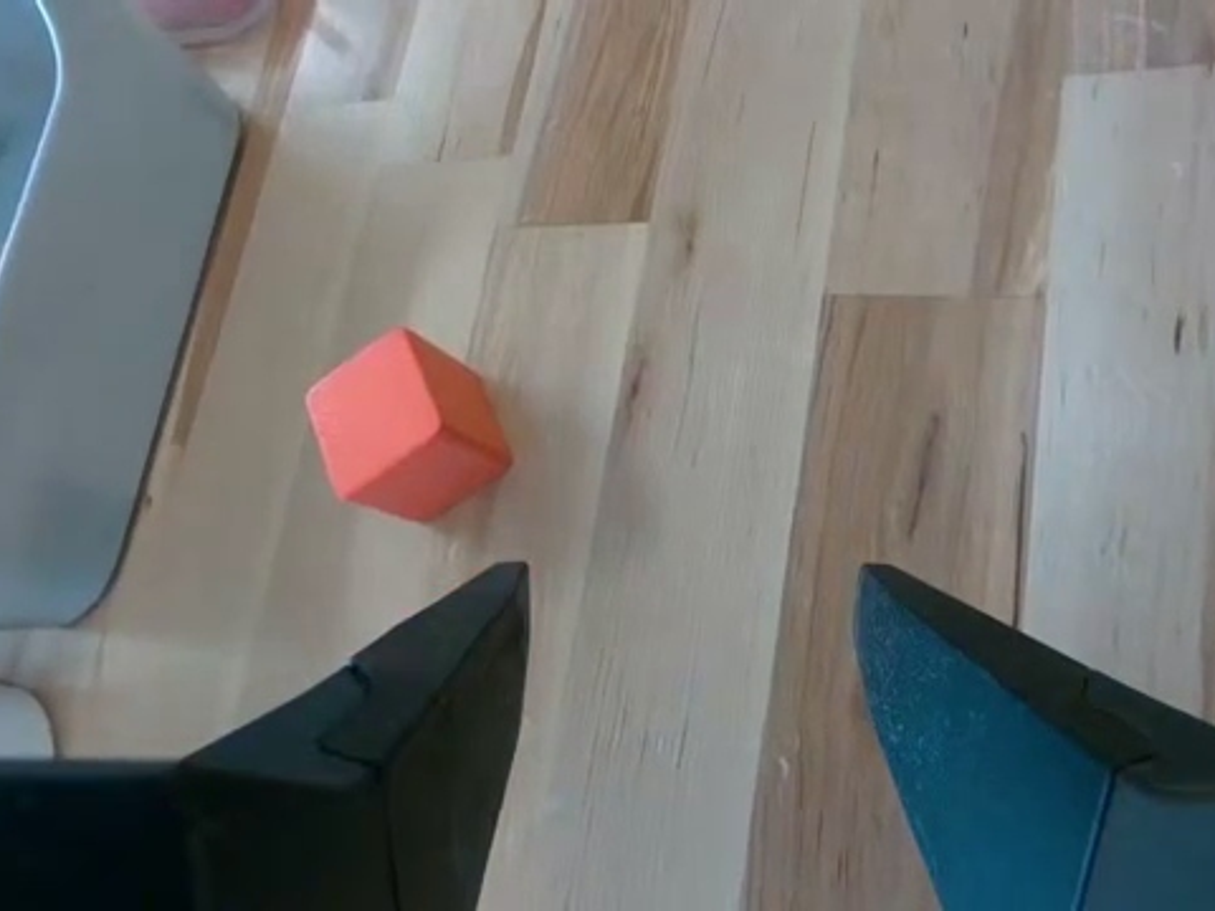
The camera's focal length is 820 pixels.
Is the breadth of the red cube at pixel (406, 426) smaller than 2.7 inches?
yep
